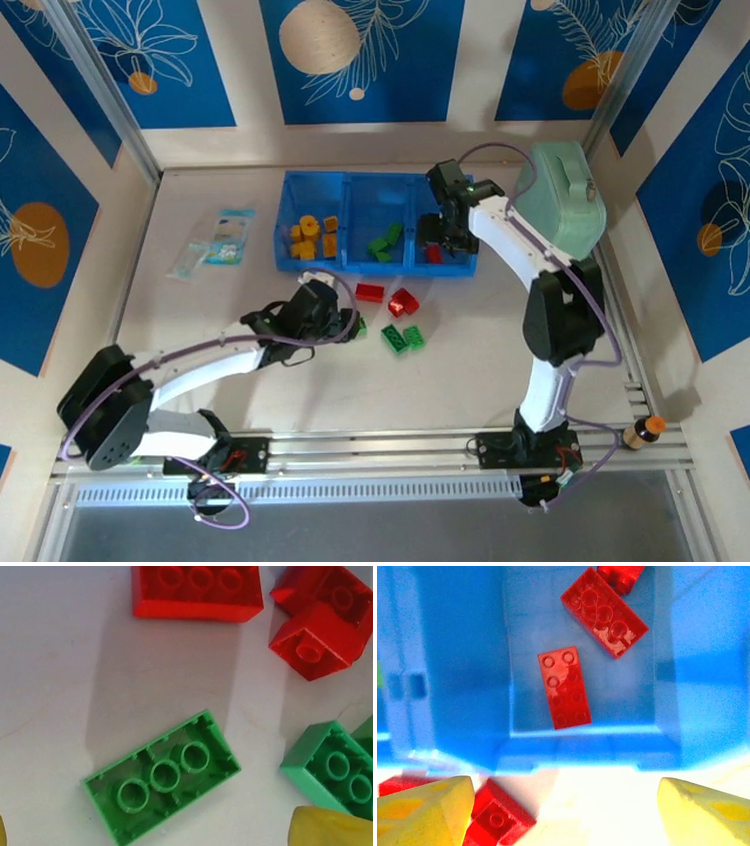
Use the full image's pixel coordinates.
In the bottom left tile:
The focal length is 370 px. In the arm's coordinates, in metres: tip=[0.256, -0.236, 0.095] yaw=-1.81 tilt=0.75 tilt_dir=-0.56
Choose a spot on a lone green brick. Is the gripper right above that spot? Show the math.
Lone green brick: pixel (164, 777)
Where the gripper would land: (105, 811)
Gap right in the image ≈ 0.026 m
Gap up in the image ≈ 0.013 m
Image right, in the arm's axes = (cos(yaw), sin(yaw)) = (cos(-1.81), sin(-1.81)) = (-0.237, -0.972)
Image up, in the arm's axes = (-sin(yaw), cos(yaw)) = (0.972, -0.237)
Move = gap right × image right + gap up × image up = 0.026 × (-0.237, -0.972) + 0.013 × (0.972, -0.237) = (0.006, -0.028) m
New position = tip + move = (0.256, -0.236) + (0.006, -0.028) = (0.262, -0.264) m
Distance to move = √(0.006² + (-0.028)²) = 0.029 m
Lined up (within 0.02 m)? 0.029 ≥ 0.02, so no
